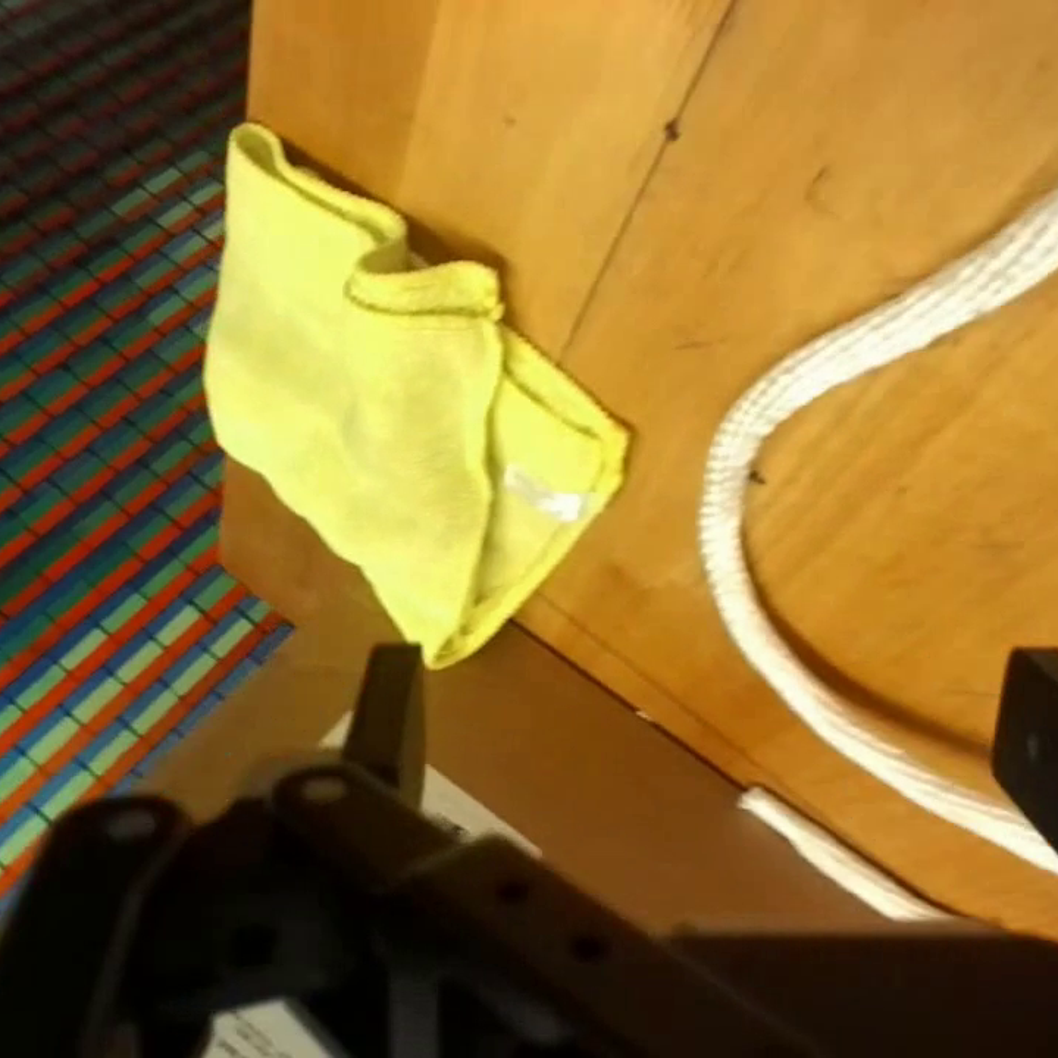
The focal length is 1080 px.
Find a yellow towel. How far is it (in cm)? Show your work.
Pixel: (419, 431)
Edges: (227, 221), (554, 565)
Apparent span = √((554 - 227)² + (565 - 221)²) = 475 px
Physical span ≈ 18.3 cm
Depth = focal length × physical span / apparent span = 1080 × 18.3 / 475 = 41.6 cm
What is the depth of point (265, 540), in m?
0.596
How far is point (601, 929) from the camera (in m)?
0.087
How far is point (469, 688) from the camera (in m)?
0.478
